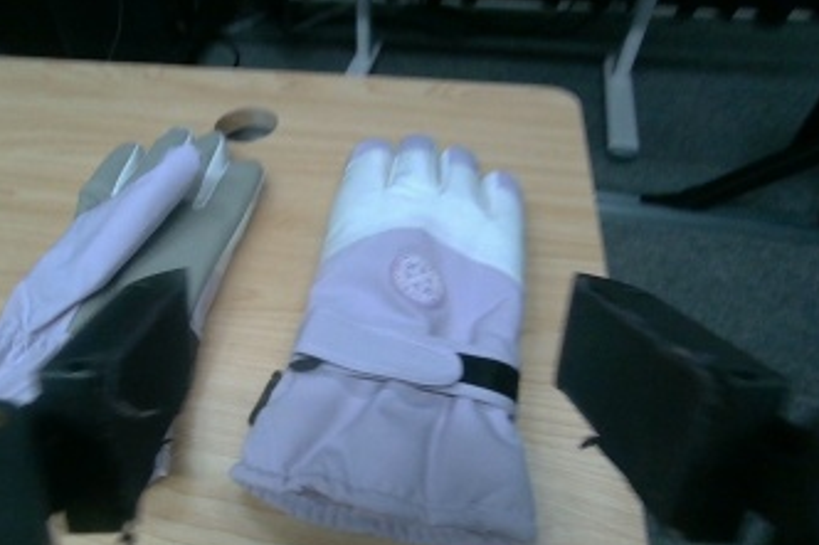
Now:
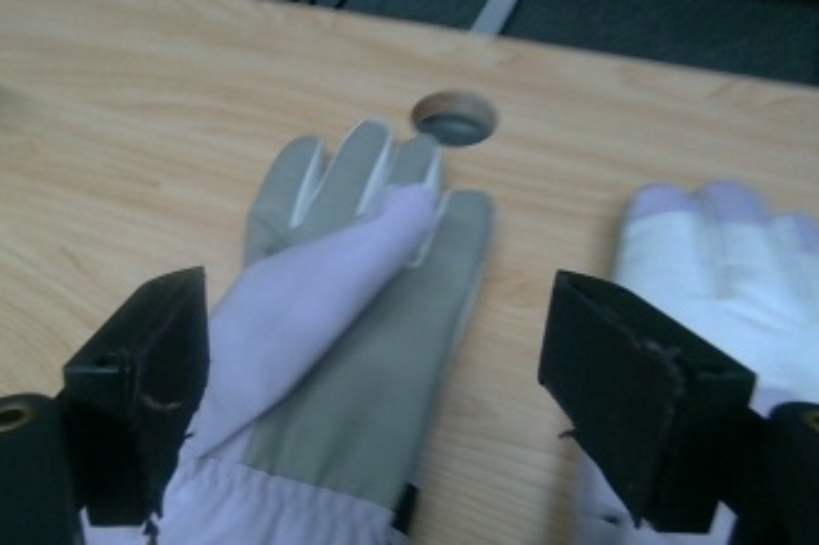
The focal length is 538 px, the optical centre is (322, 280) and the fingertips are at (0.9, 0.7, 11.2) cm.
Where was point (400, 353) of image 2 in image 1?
[184, 256]
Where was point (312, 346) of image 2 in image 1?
[115, 253]
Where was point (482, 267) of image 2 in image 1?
[251, 205]
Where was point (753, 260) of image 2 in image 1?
[412, 166]
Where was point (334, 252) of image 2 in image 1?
[128, 194]
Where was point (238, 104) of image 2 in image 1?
[81, 133]
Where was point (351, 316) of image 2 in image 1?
[145, 233]
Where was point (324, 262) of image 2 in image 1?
[122, 200]
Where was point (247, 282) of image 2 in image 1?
[73, 227]
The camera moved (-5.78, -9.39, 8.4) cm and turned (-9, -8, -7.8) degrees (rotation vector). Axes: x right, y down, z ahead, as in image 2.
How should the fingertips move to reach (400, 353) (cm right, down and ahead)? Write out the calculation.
In image 1: (184, 256)
Lens distortion: small
Corrected for the turn = (184, 256) rotated by (9, 8, 7.8) degrees = (270, 158)
Disparity in y = 158 - 353 = -195 px
Pixels from centre = 158 - 280 = -122 px
Depth = (focal length * move down - pixels from centre * move ahead) / disparity = (538 * (-9.39) - (-122) * 8.4) / (-195) = (-5051.82 - (-1024.8)) / (-195) = -4027.02 / (-195) = 20.7 cm
Right of the camera = (x - centre x) * depth / focal length = (400 - 322) * 20.7 / 538 = 3.0 cm
Down from the camera = (y - centre y) * depth / focal length = (353 - 280) * 20.7 / 538 = 2.8 cm
From the fingertips = (right, down, depth) - fingertips = (3.0, 2.8, 20.7) - (0.9, 0.7, 11.2) = (2.1, 2.1, 9.5) cm
If I closed now, would that point be between the fingertips? no
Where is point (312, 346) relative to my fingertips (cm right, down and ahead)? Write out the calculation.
In image 1: (115, 253)
Lens distortion: small
Corrected for the turn = (115, 253) rotated by (9, 8, 7.8) degrees = (205, 147)
Disparity in y = 147 - 346 = -199 px
Pixels from centre = 147 - 280 = -133 px
Depth = (focal length * move down - pixels from centre * move ahead) / disparity = (538 * (-9.39) - (-133) * 8.4) / (-199) = (-5051.82 - (-1117.2)) / (-199) = -3934.62 / (-199) = 19.8 cm
Right of the camera = (x - centre x) * depth / focal length = (312 - 322) * 19.8 / 538 = -0.4 cm
Down from the camera = (y - centre y) * depth / focal length = (346 - 280) * 19.8 / 538 = 2.4 cm
From the fingertips = (right, down, depth) - fingertips = (-0.4, 2.4, 19.8) - (0.9, 0.7, 11.2) = (-1.3, 1.7, 8.6) cm
If I closed now, would that point be between the fingertips? no
